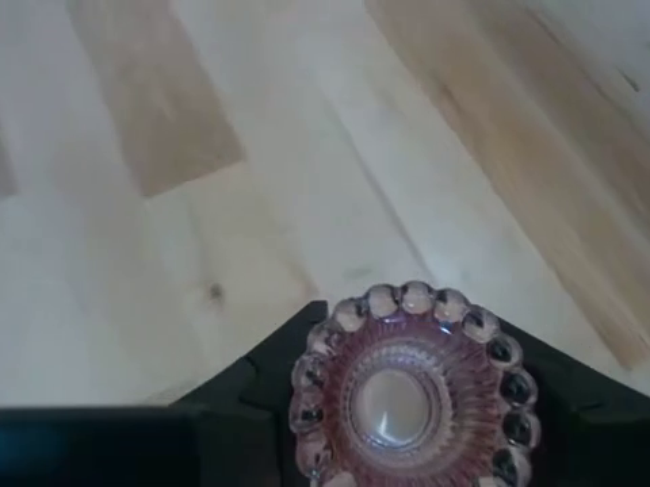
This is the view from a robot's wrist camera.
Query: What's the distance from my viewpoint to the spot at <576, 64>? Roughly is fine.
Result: around 21cm
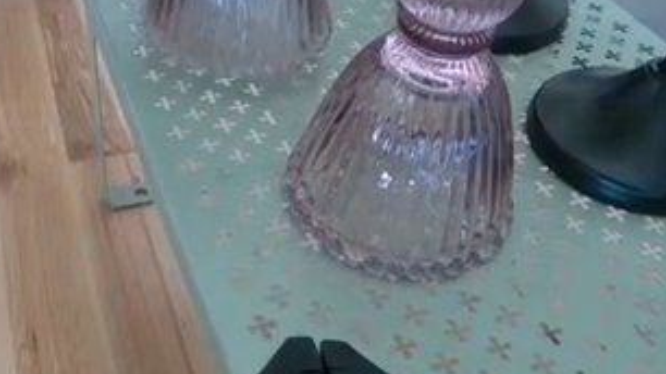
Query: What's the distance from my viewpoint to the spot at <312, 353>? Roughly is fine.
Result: around 10cm
